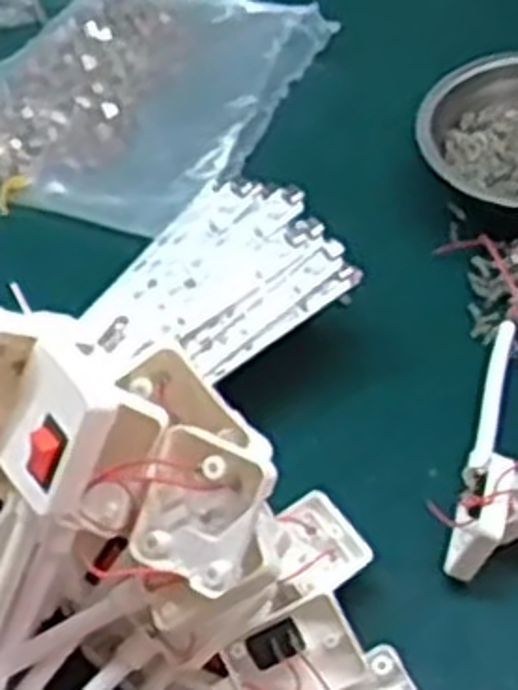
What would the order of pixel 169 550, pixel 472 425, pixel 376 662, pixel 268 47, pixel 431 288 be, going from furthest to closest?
pixel 268 47 > pixel 431 288 > pixel 472 425 > pixel 376 662 > pixel 169 550

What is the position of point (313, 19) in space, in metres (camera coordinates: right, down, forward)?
(0.034, -0.194, 0.771)

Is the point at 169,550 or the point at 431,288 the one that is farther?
the point at 431,288

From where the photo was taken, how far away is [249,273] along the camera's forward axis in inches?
22.78

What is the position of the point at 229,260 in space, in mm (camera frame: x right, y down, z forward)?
(-13, -38, 583)

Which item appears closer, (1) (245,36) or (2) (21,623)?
(2) (21,623)

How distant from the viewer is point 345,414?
60.7cm

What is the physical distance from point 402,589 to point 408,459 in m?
0.07

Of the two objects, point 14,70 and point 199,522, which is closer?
point 199,522

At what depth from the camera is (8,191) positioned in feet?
2.37

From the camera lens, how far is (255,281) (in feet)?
1.89

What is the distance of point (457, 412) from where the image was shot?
0.59m

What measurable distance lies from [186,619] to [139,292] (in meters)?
0.21

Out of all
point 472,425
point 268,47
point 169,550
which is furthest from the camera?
point 268,47

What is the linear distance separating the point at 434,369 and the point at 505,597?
0.469 ft

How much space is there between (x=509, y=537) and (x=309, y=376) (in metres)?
0.15

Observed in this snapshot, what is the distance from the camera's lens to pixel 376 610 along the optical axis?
520mm

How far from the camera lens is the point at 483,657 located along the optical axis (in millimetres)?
504

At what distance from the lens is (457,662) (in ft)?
1.65

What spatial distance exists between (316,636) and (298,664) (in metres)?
0.01

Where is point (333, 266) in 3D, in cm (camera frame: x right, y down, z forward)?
(3.5, -3.6, 57.8)

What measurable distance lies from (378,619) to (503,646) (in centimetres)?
5.5

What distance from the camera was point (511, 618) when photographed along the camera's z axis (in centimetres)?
51.4
